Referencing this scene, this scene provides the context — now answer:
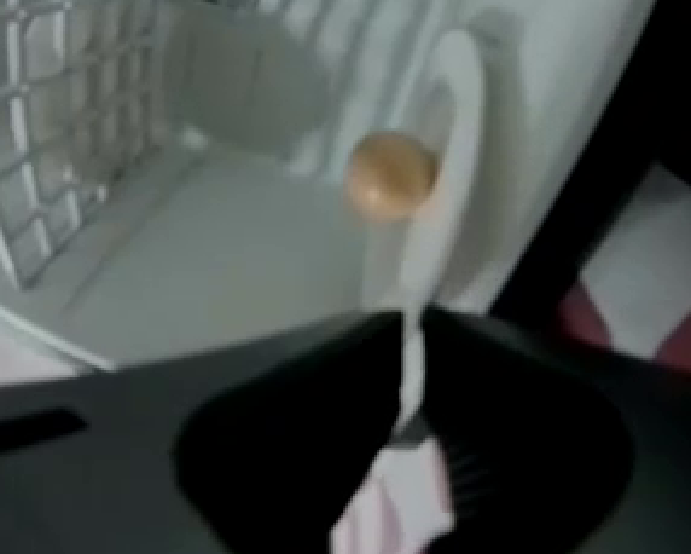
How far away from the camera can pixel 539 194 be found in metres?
0.093

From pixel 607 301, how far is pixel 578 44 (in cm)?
9.1

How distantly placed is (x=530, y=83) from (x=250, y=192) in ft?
0.767

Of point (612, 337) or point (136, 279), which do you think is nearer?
point (612, 337)

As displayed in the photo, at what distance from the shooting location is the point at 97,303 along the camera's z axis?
0.195m

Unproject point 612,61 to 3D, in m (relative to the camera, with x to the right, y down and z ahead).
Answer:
(0.065, -0.047, 0.062)

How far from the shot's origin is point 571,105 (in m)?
0.077

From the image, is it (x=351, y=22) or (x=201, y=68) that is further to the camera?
(x=201, y=68)

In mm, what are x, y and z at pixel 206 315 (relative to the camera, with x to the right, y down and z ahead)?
(-76, 24, 210)

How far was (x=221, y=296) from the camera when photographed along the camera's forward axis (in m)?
0.219

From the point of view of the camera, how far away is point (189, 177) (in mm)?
277

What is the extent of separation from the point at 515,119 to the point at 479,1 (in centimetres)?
8.9

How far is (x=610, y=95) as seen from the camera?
0.225 feet

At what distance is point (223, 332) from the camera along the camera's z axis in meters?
0.206

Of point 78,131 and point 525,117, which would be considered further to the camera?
point 78,131

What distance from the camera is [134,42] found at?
0.633 ft

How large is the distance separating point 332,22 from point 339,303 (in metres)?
0.199

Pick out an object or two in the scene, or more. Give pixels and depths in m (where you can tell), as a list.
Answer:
- plate (448, 172)
- egg (390, 172): 0.141 m
